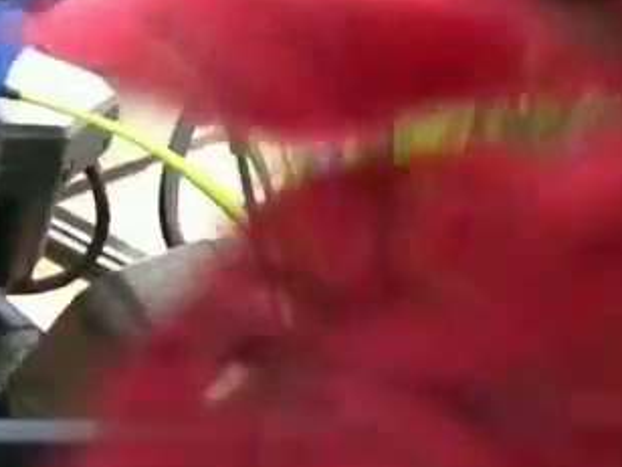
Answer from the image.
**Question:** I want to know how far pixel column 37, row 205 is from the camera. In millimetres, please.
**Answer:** 181 millimetres.

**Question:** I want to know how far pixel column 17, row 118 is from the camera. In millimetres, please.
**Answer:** 163 millimetres.

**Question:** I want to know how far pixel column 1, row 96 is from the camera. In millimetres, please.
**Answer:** 163 millimetres.

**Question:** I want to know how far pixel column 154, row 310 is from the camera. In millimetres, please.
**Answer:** 152 millimetres.

